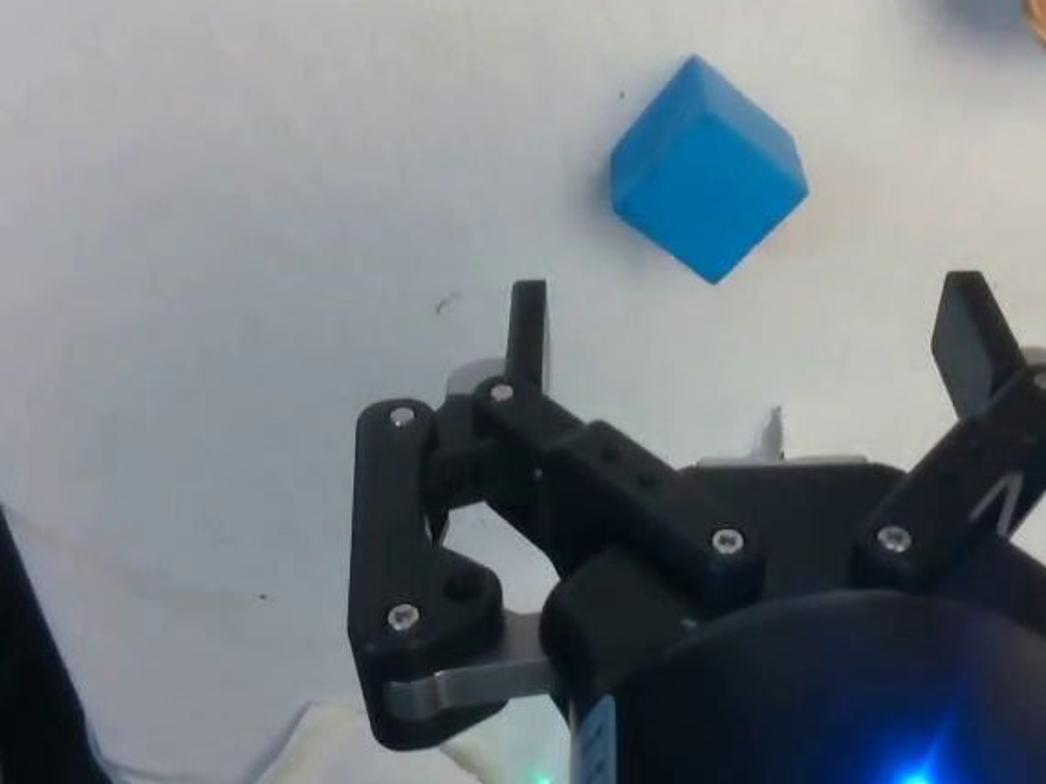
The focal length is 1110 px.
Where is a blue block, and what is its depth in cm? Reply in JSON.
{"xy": [706, 171], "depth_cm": 37.2}
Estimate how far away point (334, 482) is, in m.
0.54
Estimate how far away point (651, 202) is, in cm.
38.0
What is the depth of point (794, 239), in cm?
44.9
